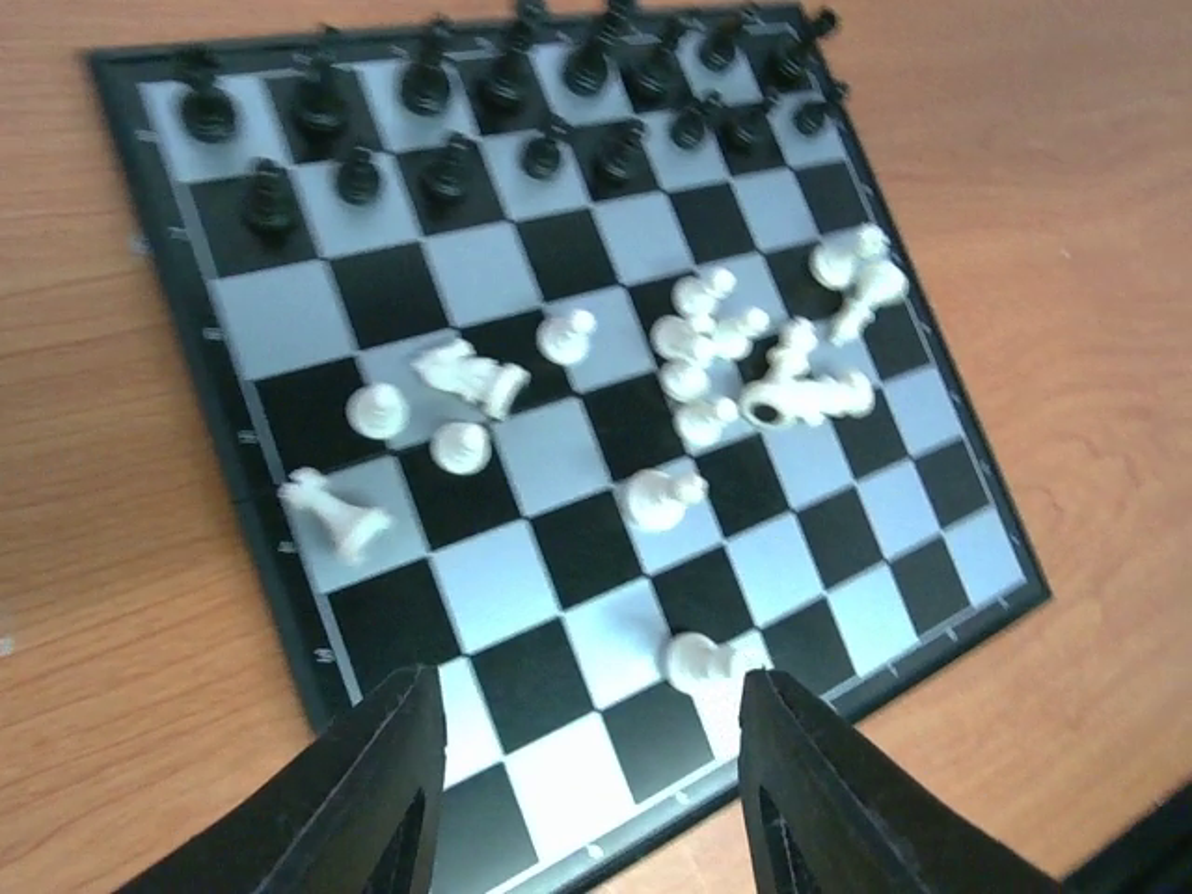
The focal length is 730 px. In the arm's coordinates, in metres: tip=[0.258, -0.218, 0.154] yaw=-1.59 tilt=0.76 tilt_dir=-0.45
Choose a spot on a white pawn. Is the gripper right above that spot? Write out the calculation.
White pawn: at (460, 446)
Spot straight below the gripper: (433, 668)
Gap right in the picture ≈ 0.003 m
Gap up in the picture ≈ 0.064 m
Picture right, in the arm's axes = (cos(yaw), sin(yaw)) = (cos(-1.59), sin(-1.59)) = (-0.019, -1.000)
Picture up, in the arm's axes = (-sin(yaw), cos(yaw)) = (1.000, -0.019)
Move = gap right · picture right + gap up · picture up = 0.003 · (-0.019, -1.000) + 0.064 · (1.000, -0.019) = (0.064, -0.004) m
Target = tip + move = (0.258, -0.218) + (0.064, -0.004) = (0.322, -0.222) m
Length of the move = √(0.064² + (-0.004)²) = 0.064 m
Lined up (within 0.02 m)? 0.064 ≥ 0.02, so no
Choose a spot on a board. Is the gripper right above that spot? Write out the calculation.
Board: at (853, 550)
Spot straight below the gripper: (433, 668)
Gap right in the picture ≈ 0.151 m
Gap up in the picture ≈ 0.039 m
Picture right, in the arm's axes = (cos(yaw), sin(yaw)) = (cos(-1.59), sin(-1.59)) = (-0.019, -1.000)
Picture up, in the arm's axes = (-sin(yaw), cos(yaw)) = (1.000, -0.019)
Move = gap right · picture right + gap up · picture up = 0.151 · (-0.019, -1.000) + 0.039 · (1.000, -0.019) = (0.036, -0.152) m
Target = tip + move = (0.258, -0.218) + (0.036, -0.152) = (0.294, -0.370) m
Length of the move = √(0.036² + (-0.152)²) = 0.156 m
Lined up (within 0.02 m)? 0.156 ≥ 0.02, so no
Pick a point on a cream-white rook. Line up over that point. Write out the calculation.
Cream-white rook: at (839, 259)
Spot straight below the gripper: (433, 668)
Gap right in the picture ≈ 0.146 m
Gap up in the picture ≈ 0.151 m
Picture right, in the arm's axes = (cos(yaw), sin(yaw)) = (cos(-1.59), sin(-1.59)) = (-0.019, -1.000)
Picture up, in the arm's axes = (-sin(yaw), cos(yaw)) = (1.000, -0.019)
Move = gap right · picture right + gap up · picture up = 0.146 · (-0.019, -1.000) + 0.151 · (1.000, -0.019) = (0.148, -0.149) m
Target = tip + move = (0.258, -0.218) + (0.148, -0.149) = (0.406, -0.367) m
Length of the move = √(0.148² + (-0.149)²) = 0.210 m
Lined up before the move (within 0.02 m)? 0.210 ≥ 0.02, so no
